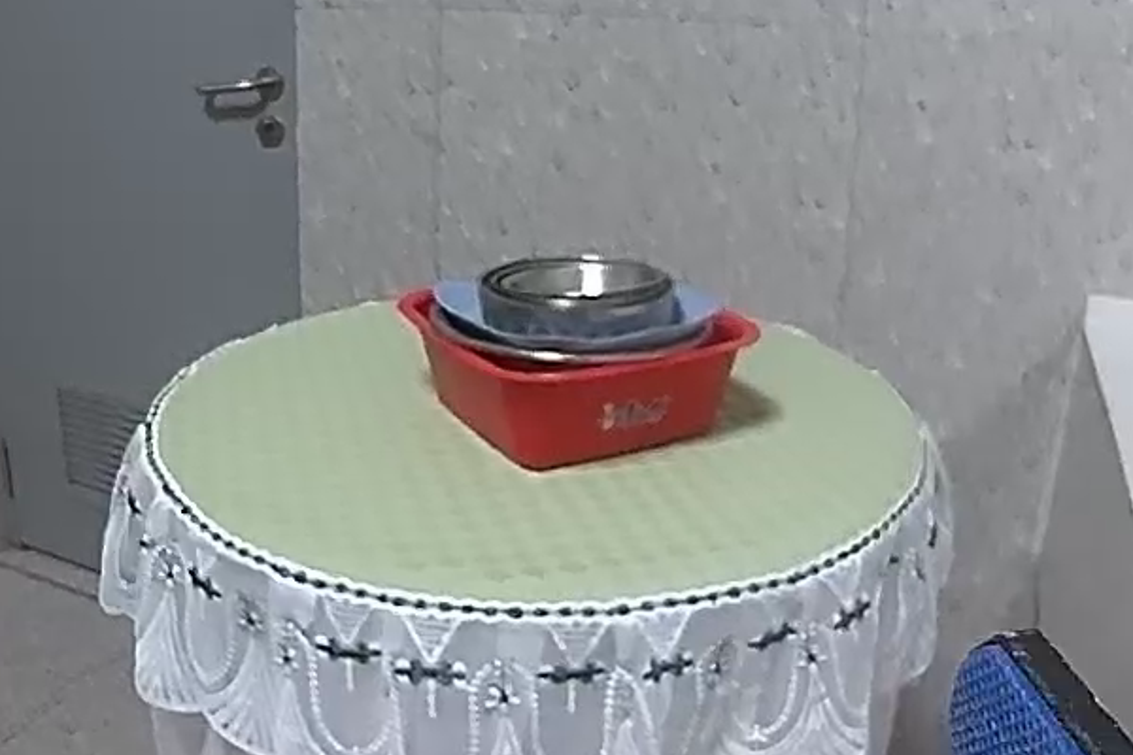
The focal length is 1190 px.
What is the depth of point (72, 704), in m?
2.002
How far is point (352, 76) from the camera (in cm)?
181.8
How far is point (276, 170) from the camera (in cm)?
202.0
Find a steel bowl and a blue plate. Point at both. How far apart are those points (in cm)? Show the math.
Steel bowl: at (542, 299), depth: about 85.3 cm
Blue plate: at (678, 333), depth: about 82.3 cm
Offset in the image plane: about 9.6 cm
Depth offset = 85.3 - 82.3 = 3.0 cm
Distance = sqrt(offset in the image plane^2 + depth offset^2) = sqrt(9.6^2 + 3.0^2) = 10.1 cm
